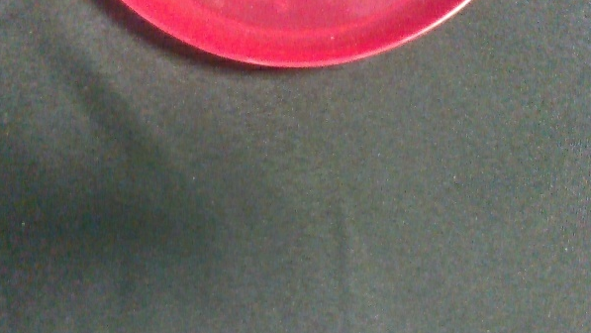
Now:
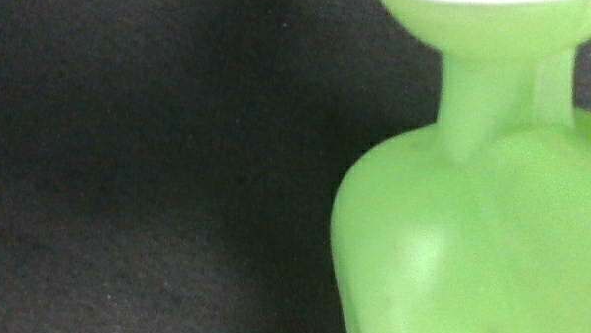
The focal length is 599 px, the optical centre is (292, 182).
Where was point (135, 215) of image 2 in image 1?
out of view
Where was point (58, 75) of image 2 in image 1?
out of view
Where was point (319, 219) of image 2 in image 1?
out of view
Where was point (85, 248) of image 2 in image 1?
out of view
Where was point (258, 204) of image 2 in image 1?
out of view
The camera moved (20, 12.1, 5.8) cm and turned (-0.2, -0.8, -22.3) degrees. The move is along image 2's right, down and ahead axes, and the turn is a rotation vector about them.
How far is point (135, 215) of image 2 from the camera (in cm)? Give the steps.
Same point in image 1: out of view, so can't triangulate
Depth ≈ 17.2 cm
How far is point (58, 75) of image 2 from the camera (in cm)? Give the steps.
Same point in image 1: out of view, so can't triangulate
Depth ≈ 17.3 cm
